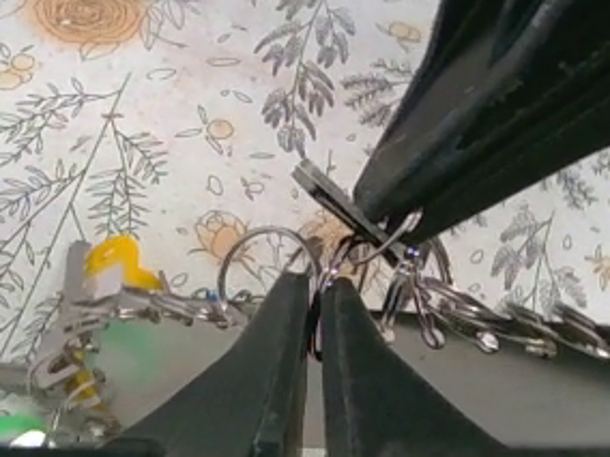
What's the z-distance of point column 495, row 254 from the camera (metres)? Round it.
0.29m

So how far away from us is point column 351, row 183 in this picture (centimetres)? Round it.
29cm

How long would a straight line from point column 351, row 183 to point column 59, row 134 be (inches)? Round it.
4in

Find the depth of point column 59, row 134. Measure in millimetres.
284mm

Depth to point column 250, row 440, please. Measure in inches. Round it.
3in

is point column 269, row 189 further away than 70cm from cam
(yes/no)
no

